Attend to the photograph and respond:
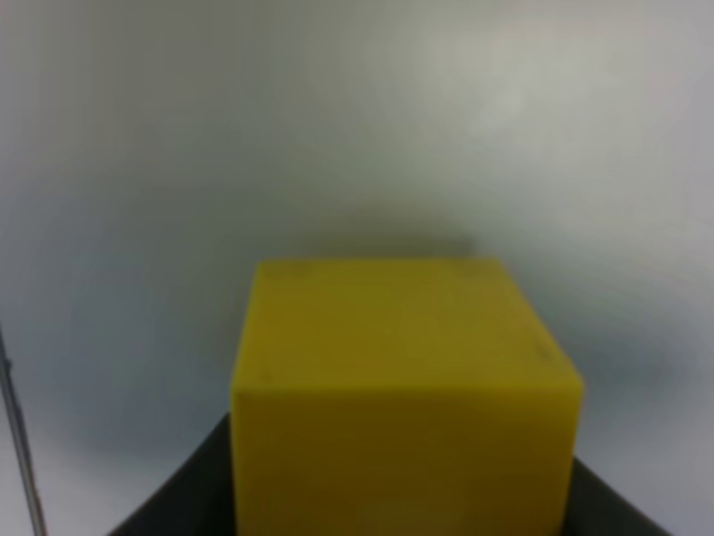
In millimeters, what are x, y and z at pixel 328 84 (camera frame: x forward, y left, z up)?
(116, 5, 31)

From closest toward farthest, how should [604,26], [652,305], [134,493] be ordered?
[604,26]
[652,305]
[134,493]

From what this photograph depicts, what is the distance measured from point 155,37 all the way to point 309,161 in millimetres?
32

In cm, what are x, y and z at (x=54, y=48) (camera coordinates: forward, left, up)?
(11.2, 4.9, 3.5)

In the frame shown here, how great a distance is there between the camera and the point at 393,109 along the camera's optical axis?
11.7 cm

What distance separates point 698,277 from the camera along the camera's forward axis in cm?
12.9

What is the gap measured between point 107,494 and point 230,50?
0.103 meters

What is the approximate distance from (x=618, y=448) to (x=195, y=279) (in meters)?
0.092

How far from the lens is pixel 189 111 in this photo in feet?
0.388

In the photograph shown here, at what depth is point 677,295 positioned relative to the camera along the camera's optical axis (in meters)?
0.131

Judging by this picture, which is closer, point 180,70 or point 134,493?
point 180,70

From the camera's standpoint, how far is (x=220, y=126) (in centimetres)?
11.9

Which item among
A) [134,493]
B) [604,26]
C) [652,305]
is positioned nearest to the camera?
[604,26]

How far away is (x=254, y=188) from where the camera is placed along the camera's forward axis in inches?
4.87

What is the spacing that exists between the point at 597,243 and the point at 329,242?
50 mm

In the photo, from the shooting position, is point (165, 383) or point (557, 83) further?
point (165, 383)

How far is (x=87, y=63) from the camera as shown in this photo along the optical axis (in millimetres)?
115

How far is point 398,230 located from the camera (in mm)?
127

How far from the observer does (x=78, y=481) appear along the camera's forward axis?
0.505 feet

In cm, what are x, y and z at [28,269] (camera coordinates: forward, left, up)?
(12.8, 6.1, -0.1)

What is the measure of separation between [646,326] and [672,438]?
26 mm
